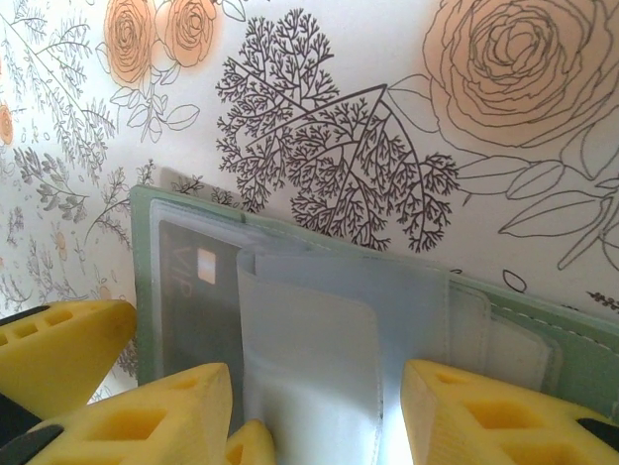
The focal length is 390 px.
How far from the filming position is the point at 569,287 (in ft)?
0.24

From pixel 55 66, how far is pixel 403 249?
0.689ft

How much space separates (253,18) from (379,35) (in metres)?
0.04

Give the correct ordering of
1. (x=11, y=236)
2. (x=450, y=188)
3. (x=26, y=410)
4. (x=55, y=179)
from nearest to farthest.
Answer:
(x=450, y=188)
(x=26, y=410)
(x=55, y=179)
(x=11, y=236)

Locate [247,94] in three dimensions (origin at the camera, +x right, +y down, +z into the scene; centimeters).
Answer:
(-1.9, -4.2, 11.9)

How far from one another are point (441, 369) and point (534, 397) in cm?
1.8

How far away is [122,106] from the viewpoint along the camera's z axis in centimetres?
16.6

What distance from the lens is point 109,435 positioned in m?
0.07

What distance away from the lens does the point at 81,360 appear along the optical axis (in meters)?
0.17

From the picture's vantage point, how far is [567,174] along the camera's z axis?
7.1 centimetres

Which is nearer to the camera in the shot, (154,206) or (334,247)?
(334,247)

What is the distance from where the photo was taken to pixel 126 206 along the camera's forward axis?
176mm

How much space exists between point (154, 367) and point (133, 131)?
0.336ft

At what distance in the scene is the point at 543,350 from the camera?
77 mm

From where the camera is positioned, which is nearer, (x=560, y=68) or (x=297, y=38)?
(x=560, y=68)

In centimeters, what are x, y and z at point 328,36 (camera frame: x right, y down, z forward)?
(0.5, -5.0, 9.8)

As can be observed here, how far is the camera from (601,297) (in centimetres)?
7.1
